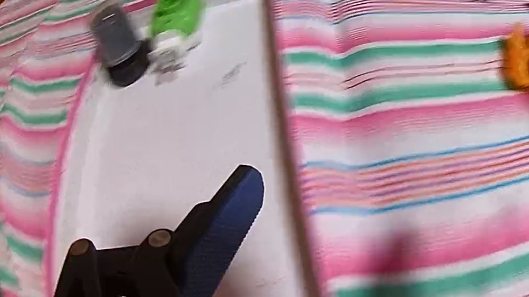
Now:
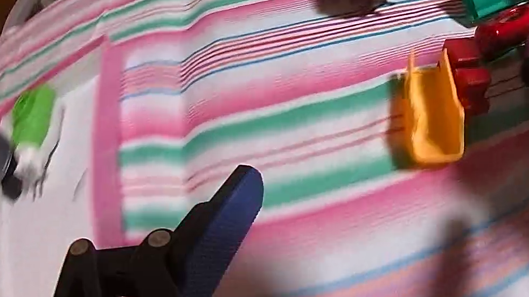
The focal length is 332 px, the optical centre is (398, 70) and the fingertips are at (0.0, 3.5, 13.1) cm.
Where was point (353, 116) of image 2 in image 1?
[475, 56]
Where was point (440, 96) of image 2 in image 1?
out of view
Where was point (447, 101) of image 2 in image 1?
out of view
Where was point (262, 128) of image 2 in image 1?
[412, 53]
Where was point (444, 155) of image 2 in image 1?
out of view
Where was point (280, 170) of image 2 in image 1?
[428, 78]
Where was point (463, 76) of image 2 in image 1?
out of view
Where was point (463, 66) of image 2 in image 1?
out of view
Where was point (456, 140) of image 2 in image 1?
out of view
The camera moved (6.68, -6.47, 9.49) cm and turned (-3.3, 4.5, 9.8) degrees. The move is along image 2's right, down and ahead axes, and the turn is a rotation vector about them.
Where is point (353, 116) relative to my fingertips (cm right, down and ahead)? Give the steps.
Same point in image 1: (475, 56)
Lens distortion: small
Without the rotation = (475, 56) rotated by (3.3, -4.5, -9.8) degrees = (443, 27)
Disparity in x = 443 − 353 = 90 px
Pixels from centre = 443 − 398 = 45 px
Depth = (focal length × move right − pixels from centre × move ahead) / disparity = (332 × 6.68 − 45 × 9.49) / 90 = (2217.76 − 427.05) / 90 = 1790.71 / 90 = 19.9 cm
Right of the camera = (x − centre x) × depth / focal length = (353 − 398) × 19.9 / 332 = -2.7 cm
Down from the camera = (y − centre y) × depth / focal length = (116 − 70) × 19.9 / 332 = 2.8 cm
From the fingertips = (right, down, depth) − fingertips = (-2.7, 2.8, 19.9) − (0.0, 3.5, 13.1) = (-2.7, -0.7, 6.8) cm
Would the fingertips close on that exact spot? no
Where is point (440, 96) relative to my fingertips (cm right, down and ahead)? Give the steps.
Same point in image 1: out of view, so can't triangulate
Depth ≈ 17.9 cm
Right of the camera = (x − centre x) × depth / focal length = (440 − 398) × 17.9 / 332 = 2.3 cm
Down from the camera = (y − centre y) × depth / focal length = (96 − 70) × 17.9 / 332 = 1.4 cm
From the fingertips = (right, down, depth) − fingertips = (2.3, 1.4, 17.9) − (0.0, 3.5, 13.1) = (2.3, -2.1, 4.8) cm
Would the fingertips close on that exact spot? no
